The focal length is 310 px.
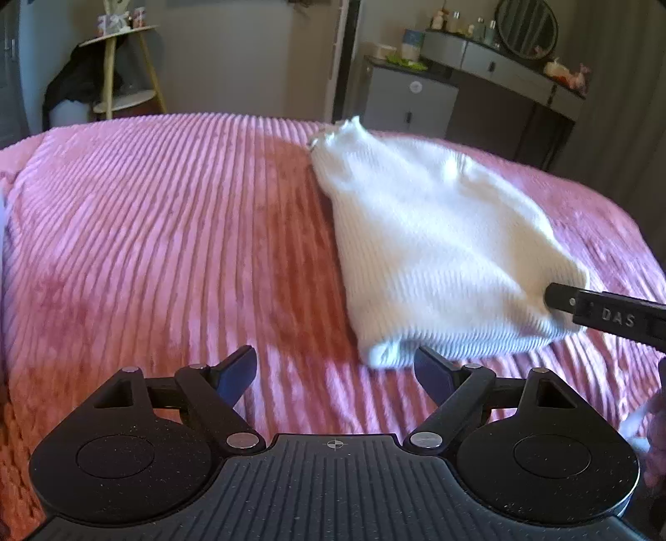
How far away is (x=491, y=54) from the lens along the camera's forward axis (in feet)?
3.163

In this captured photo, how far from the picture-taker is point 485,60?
98.7 centimetres

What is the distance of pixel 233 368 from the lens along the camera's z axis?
11.2 cm

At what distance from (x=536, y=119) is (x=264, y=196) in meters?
1.977

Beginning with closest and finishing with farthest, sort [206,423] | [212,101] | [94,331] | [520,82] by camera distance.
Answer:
1. [206,423]
2. [94,331]
3. [520,82]
4. [212,101]

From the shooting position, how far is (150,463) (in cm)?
4.8

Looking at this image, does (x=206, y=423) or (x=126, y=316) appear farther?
(x=126, y=316)

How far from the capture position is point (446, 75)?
113.2cm

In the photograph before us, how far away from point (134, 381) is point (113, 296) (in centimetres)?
15.5

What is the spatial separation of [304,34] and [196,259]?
5.466 ft

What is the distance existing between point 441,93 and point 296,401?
137.7 cm

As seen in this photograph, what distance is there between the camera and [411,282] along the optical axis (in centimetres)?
17.8

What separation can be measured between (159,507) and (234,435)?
0.091 ft

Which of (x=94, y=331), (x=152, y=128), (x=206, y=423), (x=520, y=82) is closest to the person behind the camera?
(x=206, y=423)

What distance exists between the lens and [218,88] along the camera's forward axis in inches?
58.09

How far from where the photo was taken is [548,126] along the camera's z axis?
4.424 feet

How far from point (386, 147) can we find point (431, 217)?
0.422 ft

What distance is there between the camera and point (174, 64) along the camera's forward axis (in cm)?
131.5

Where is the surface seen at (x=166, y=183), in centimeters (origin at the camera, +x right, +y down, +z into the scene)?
(-18.5, -10.5, 29.8)

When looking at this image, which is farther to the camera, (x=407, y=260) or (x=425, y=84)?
(x=425, y=84)

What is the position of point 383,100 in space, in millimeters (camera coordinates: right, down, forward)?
(214, -758, 1167)

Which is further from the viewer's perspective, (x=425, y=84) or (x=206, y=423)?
(x=425, y=84)

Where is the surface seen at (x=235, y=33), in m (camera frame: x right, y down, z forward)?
(-0.538, -1.333, 1.242)
